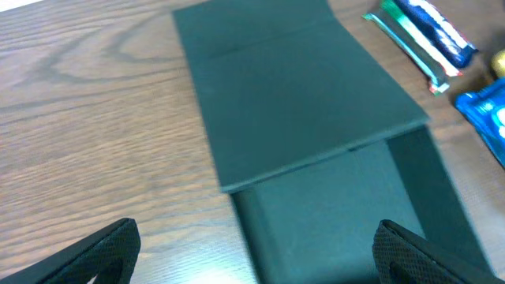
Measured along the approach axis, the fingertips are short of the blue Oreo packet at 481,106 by 208 millimetres.
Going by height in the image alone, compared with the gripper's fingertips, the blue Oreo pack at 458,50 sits higher.
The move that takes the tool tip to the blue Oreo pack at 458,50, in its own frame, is 250 millimetres right, 36 millimetres up and 257 millimetres forward.
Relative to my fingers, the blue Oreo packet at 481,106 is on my right.
